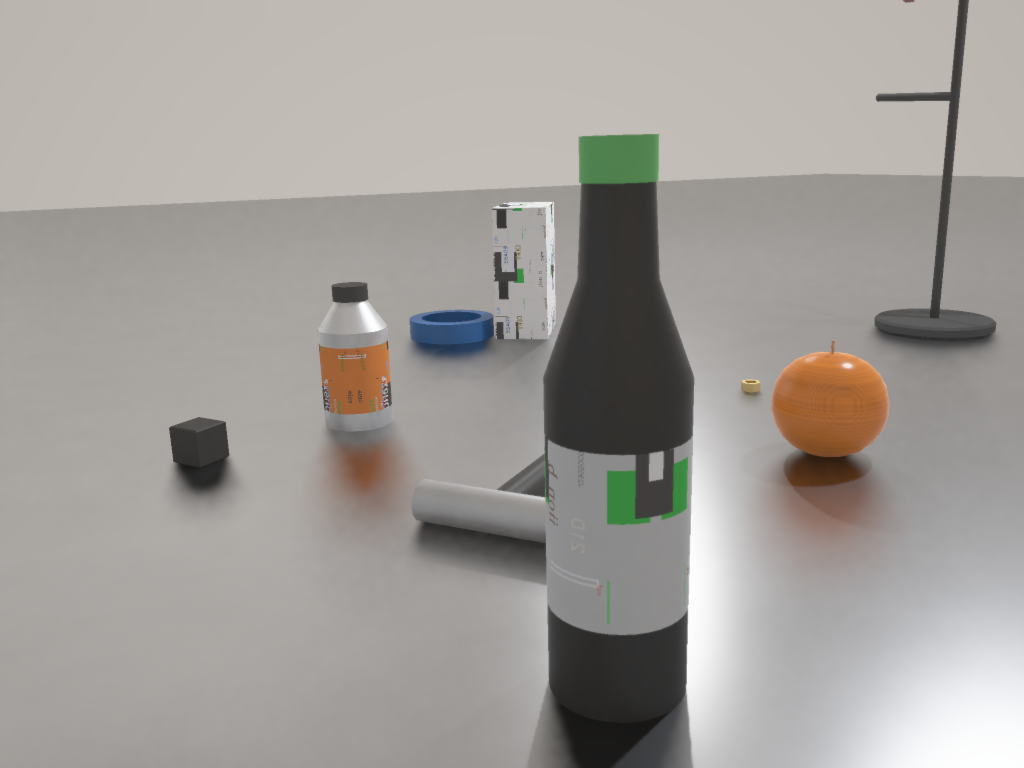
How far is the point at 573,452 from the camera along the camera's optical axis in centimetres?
34.4

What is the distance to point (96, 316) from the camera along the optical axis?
1.359m

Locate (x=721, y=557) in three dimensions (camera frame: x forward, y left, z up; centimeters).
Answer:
(50.9, -11.9, -9.8)

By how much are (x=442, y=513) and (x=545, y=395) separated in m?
0.215

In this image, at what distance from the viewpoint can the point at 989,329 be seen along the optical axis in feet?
3.443

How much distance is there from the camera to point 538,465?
59.1cm

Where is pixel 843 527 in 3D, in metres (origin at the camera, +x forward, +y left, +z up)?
(0.544, -0.201, -0.087)

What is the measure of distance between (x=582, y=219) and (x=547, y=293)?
0.756m

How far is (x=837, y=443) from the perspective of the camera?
0.637 metres

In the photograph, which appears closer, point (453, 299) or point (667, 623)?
point (667, 623)

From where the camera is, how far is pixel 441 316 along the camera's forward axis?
3.850 ft

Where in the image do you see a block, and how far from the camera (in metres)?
(199, 442), 0.676 metres

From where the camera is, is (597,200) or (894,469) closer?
(597,200)

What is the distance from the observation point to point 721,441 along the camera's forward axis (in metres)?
0.708

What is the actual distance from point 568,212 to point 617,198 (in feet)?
9.895

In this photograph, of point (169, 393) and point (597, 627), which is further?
point (169, 393)

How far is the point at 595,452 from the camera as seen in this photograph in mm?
339

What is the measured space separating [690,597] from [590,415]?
0.175m
